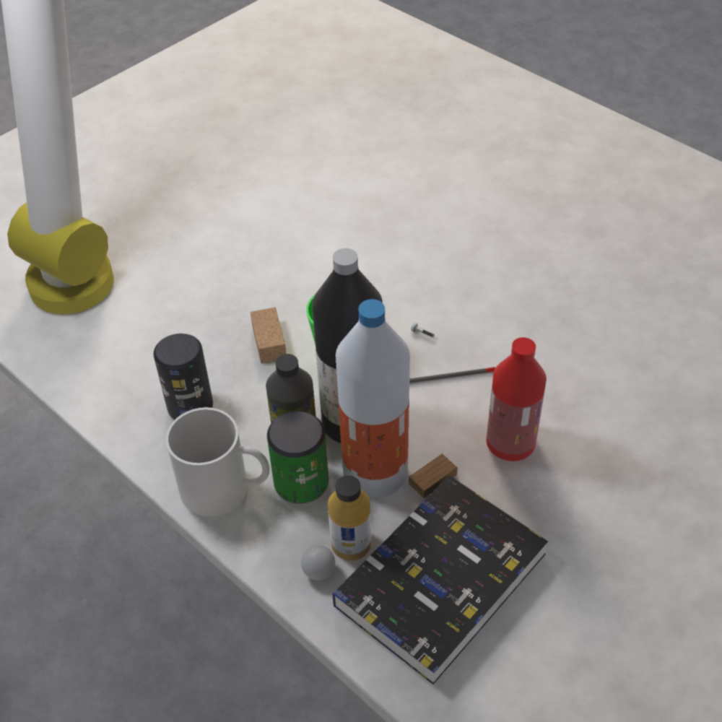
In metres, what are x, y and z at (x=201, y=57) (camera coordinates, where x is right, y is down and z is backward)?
(-0.320, -0.608, -2.102)

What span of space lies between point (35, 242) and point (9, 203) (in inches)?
11.75

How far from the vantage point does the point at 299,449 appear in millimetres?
1307

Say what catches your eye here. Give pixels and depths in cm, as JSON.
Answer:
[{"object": "can", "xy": [298, 456], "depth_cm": 130.4}, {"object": "ball", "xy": [318, 562], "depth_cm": 128.0}]

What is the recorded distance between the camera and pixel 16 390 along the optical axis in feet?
9.02

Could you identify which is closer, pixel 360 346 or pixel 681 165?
pixel 360 346

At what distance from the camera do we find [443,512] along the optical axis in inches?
52.51

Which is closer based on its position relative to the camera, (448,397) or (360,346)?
(360,346)

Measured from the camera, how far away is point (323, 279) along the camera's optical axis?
1668 millimetres

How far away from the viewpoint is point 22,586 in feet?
7.75

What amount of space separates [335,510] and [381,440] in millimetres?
105

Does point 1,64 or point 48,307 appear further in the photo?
point 1,64

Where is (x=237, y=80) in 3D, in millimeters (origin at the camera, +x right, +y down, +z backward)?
(-241, -546, -2045)

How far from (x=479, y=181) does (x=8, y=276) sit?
80.3cm

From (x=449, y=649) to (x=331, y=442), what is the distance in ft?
1.17

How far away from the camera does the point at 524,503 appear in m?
1.38

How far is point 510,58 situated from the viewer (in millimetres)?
3736

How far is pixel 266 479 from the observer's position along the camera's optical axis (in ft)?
4.48
